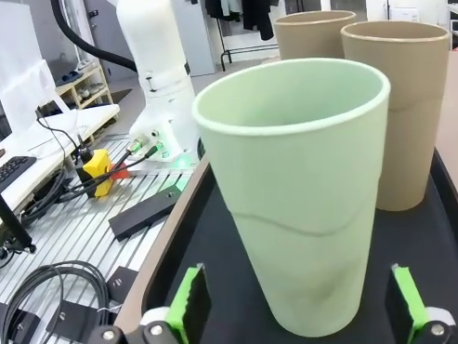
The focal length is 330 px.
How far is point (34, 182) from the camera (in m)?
0.647
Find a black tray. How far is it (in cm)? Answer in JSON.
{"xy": [429, 239], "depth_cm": 26.2}
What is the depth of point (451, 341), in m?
0.083
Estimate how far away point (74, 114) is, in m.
0.988
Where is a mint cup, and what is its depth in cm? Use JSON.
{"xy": [293, 129], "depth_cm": 10.9}
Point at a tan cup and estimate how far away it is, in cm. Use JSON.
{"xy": [411, 51], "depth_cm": 19.9}
